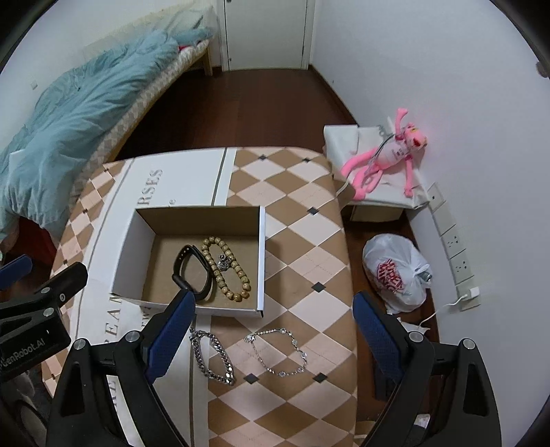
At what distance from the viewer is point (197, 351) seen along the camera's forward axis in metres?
0.22

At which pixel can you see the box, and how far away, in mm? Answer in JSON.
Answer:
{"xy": [262, 254], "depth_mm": 214}

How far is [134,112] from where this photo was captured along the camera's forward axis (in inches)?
22.77

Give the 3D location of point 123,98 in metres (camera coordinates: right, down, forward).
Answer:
(-0.522, -0.474, 0.485)

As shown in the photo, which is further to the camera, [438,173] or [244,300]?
[438,173]

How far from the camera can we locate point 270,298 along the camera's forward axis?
0.861 ft

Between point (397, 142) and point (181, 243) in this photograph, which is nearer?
point (181, 243)

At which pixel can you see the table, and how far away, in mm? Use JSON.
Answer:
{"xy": [303, 241], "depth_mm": 302}

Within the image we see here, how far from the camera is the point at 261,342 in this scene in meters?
0.23

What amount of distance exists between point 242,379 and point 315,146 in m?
1.14

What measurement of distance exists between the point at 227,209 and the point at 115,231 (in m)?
0.23

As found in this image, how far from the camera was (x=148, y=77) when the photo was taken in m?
0.61

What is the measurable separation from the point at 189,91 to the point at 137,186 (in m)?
1.70

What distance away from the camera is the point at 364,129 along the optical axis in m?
0.81

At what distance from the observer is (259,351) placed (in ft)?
0.75

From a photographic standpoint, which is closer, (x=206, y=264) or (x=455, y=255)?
(x=206, y=264)

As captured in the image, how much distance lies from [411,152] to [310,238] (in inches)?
25.05

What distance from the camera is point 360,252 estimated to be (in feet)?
2.53

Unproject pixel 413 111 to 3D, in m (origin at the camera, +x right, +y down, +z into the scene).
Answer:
(0.549, -0.479, 0.591)
